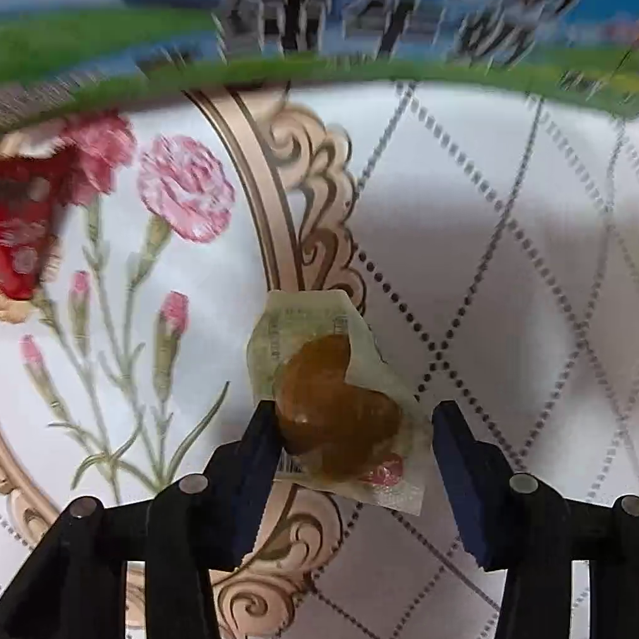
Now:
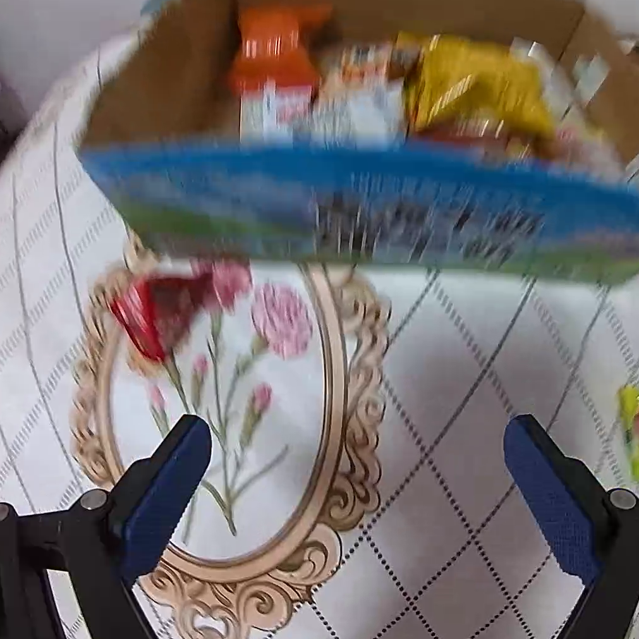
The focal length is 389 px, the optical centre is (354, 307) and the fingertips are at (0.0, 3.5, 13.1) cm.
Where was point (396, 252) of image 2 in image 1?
[354, 46]
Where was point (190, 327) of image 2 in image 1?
[59, 236]
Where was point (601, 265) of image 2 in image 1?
[627, 83]
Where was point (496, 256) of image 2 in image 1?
[502, 53]
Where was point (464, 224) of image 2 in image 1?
out of view
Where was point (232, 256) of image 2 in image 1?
[103, 116]
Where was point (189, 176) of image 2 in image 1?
out of view
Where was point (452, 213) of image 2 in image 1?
out of view
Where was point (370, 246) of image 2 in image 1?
[314, 30]
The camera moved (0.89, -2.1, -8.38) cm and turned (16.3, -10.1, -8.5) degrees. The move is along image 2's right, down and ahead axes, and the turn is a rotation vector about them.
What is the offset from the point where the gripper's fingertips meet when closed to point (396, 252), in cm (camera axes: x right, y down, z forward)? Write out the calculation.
Same point in image 1: (354, 46)
Lens distortion: too large to triangulate
Depth ≈ 21.3 cm
Right of the camera = (x - centre x) · depth / focal length = (396 - 354) · 21.3 / 389 = 2.3 cm
Down from the camera = (y - centre y) · depth / focal length = (252 - 307) · 21.3 / 389 = -3.0 cm
From the fingertips = (right, down, depth) - fingertips = (2.3, -3.0, 21.3) - (0.0, 3.5, 13.1) = (2.3, -6.5, 8.2) cm
If I closed now, would that point be between the fingertips? no
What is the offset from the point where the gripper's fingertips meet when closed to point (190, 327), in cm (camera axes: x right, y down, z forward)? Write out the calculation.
Same point in image 1: (59, 236)
Lens distortion: too large to triangulate
Depth ≈ 22.5 cm
Right of the camera ≈ -10.2 cm
Down from the camera ≈ 1.3 cm
From the fingertips = (right, down, depth) - fingertips = (-10.2, 1.3, 22.5) - (0.0, 3.5, 13.1) = (-10.2, -2.2, 9.4) cm
If I closed now, would that point be between the fingertips? no
